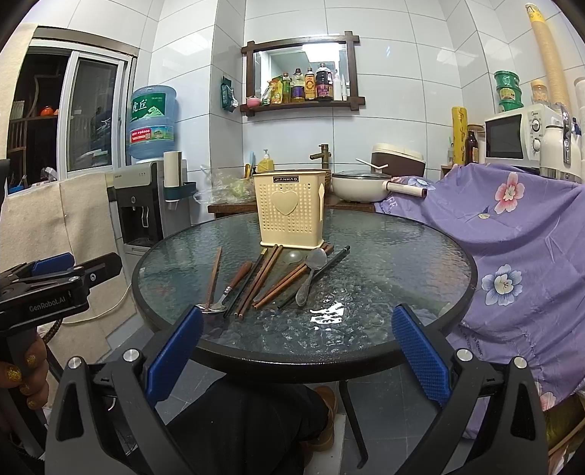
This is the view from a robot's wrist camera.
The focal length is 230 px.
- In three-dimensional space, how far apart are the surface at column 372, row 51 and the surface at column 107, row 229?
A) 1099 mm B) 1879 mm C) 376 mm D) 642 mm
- B
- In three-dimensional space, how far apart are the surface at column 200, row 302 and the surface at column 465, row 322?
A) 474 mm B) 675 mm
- B
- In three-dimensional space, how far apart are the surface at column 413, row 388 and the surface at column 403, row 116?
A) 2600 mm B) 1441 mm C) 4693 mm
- B
